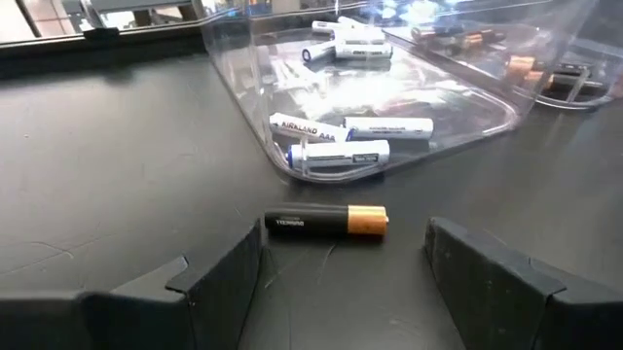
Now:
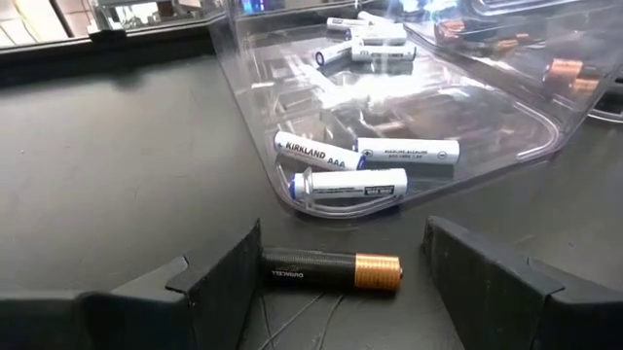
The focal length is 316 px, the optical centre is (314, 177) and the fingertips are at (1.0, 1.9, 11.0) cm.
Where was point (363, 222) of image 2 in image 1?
[352, 186]
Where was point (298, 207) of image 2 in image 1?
[295, 174]
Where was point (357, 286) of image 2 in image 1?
[350, 231]
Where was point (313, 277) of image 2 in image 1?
[312, 226]
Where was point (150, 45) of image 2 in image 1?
[140, 44]
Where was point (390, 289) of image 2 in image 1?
[378, 233]
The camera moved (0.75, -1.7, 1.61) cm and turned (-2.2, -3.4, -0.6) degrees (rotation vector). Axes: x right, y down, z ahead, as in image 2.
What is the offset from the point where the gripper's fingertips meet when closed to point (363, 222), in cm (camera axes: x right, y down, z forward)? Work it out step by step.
Same point in image 1: (352, 186)
Lens distortion: small
Corrected for the turn = (352, 186) rotated by (2.2, 3.4, 0.6) degrees = (371, 174)
Shift in y = 174 - 222 = -48 px
Pixels from centre = 174 - 177 = -3 px
Depth = (focal length × move down - pixels from centre × move ahead) / shift = (316 × (-1.7) - (-3) × 1.61) / (-48) = (-537.2 - (-4.83)) / (-48) = -532.37 / (-48) = 11.1 cm
Right of the camera = (x - centre x) × depth / focal length = (363 - 314) × 11.1 / 316 = 1.7 cm
Down from the camera = (y - centre y) × depth / focal length = (222 - 177) × 11.1 / 316 = 1.6 cm
Offset = (right, down, depth) - fingertips = (1.7, 1.6, 11.1) - (1.0, 1.9, 11.0) = (0.7, -0.3, 0.1) cm
Would closing now pinch that exact spot? yes
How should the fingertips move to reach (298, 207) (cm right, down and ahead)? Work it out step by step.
Same point in image 1: (295, 174)
Lens distortion: small
Corrected for the turn = (295, 174) rotated by (2.2, 3.4, 0.6) degrees = (314, 162)
Shift in y = 162 - 207 = -45 px
Pixels from centre = 162 - 177 = -15 px
Depth = (focal length × move down - pixels from centre × move ahead) / shift = (316 × (-1.7) - (-15) × 1.61) / (-45) = (-537.2 - (-24.15)) / (-45) = -513.05 / (-45) = 11.4 cm
Right of the camera = (x - centre x) × depth / focal length = (298 - 314) × 11.4 / 316 = -0.6 cm
Down from the camera = (y - centre y) × depth / focal length = (207 - 177) × 11.4 / 316 = 1.1 cm
Offset = (right, down, depth) - fingertips = (-0.6, 1.1, 11.4) - (1.0, 1.9, 11.0) = (-1.6, -0.8, 0.4) cm
Would closing now pinch that exact spot? maybe
